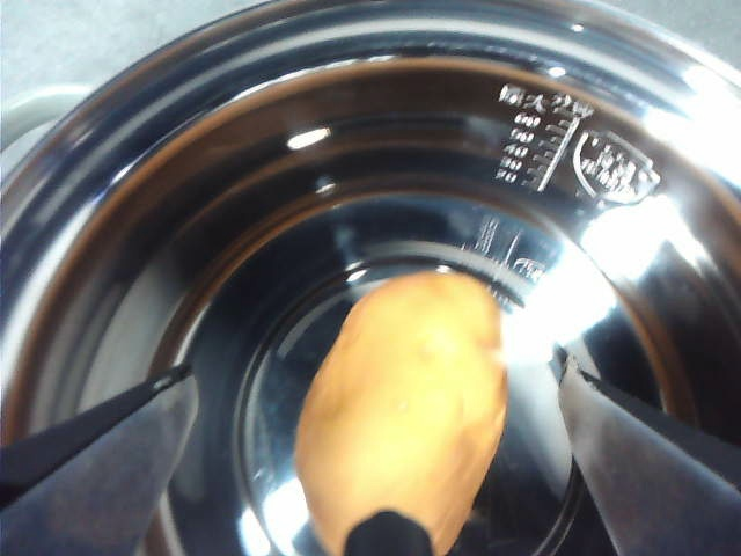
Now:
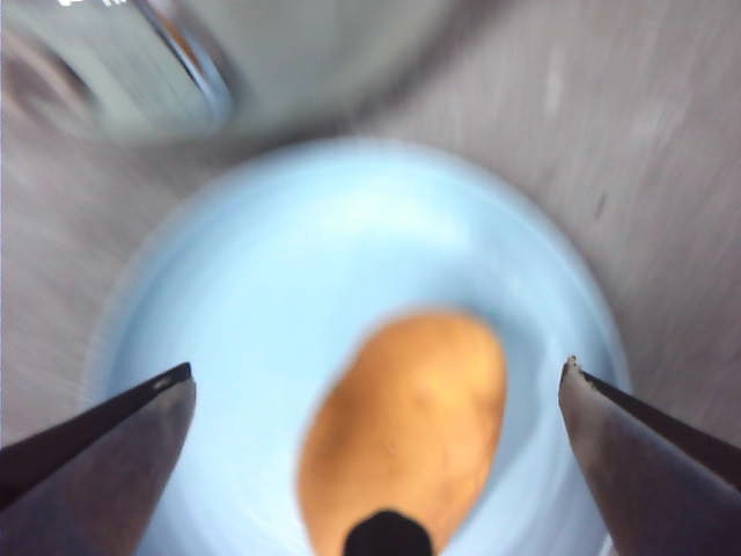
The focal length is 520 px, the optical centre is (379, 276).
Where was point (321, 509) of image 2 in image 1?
moved
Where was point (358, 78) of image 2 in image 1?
out of view
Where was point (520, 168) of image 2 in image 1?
out of view
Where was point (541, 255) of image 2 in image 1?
out of view
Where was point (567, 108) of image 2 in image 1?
out of view
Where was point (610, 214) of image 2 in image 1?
out of view
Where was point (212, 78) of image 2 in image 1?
out of view
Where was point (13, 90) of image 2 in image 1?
out of view
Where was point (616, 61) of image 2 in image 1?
out of view
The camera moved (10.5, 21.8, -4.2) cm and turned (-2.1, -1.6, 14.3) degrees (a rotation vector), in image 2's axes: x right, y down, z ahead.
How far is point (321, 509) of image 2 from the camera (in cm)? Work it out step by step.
In image 1: it moved, so can't triangulate
Depth by eye ~ 15.2 cm
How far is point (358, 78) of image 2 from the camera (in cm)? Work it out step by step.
In image 1: out of view, so can't triangulate
Depth by eye ~ 21.1 cm
